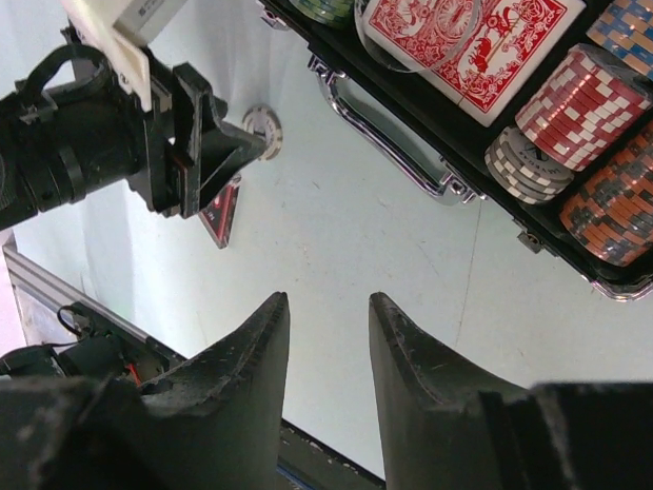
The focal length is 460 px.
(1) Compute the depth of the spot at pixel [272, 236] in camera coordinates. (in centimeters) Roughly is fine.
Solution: Close to 38 cm.
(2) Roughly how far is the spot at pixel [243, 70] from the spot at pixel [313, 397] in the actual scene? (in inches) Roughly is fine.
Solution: Roughly 11 in.
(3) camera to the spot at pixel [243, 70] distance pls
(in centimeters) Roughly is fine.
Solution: About 34 cm.
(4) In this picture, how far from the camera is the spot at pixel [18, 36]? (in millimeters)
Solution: I'd say 504 mm.
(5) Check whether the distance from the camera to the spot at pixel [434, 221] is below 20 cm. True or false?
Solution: False.
